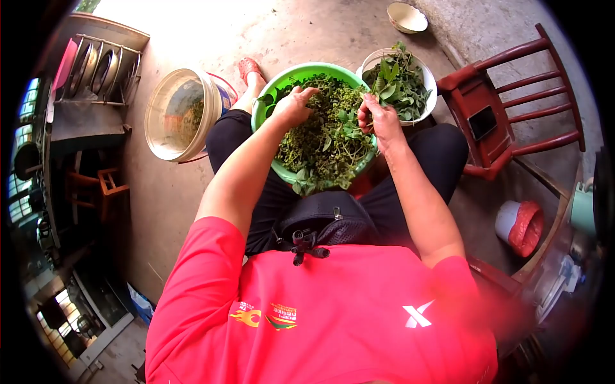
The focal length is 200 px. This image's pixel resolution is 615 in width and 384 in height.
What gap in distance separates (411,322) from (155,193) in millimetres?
1257

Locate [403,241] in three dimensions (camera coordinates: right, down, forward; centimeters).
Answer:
(19.1, 9.3, 35.9)

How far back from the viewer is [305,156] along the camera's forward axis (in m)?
0.522

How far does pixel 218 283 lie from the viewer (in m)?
0.170

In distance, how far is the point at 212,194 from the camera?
0.818 feet

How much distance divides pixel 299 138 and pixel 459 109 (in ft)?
1.699

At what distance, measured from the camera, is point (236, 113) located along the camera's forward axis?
18.17 inches

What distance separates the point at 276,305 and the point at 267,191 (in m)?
0.330

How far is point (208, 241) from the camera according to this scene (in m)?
0.196

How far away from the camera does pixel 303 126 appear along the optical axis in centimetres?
49.2

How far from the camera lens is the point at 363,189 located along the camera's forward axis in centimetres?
64.4

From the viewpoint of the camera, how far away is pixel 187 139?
2.283ft

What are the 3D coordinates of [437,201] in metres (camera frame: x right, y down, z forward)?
(0.223, 0.011, 0.290)

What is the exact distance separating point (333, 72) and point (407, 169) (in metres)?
0.333

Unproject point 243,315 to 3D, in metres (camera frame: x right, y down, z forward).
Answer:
(-0.064, 0.118, 0.159)

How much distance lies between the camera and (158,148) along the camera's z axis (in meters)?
0.525
